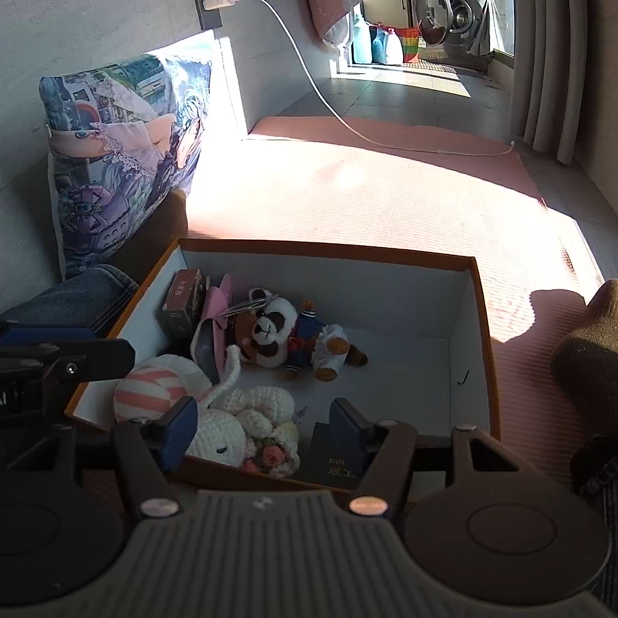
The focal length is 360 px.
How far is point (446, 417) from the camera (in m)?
0.306
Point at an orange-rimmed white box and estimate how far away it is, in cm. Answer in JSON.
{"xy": [480, 304], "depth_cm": 25.3}
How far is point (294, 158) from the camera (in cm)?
71.5
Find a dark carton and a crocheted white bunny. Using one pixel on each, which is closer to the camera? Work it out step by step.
Dark carton: at (183, 302), depth ≈ 33.4 cm
Crocheted white bunny: at (223, 430), depth ≈ 23.8 cm
Compare the depths: 23.8 < 33.4
Closer: crocheted white bunny
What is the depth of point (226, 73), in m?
0.689
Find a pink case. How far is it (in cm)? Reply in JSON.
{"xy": [216, 308], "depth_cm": 33.9}
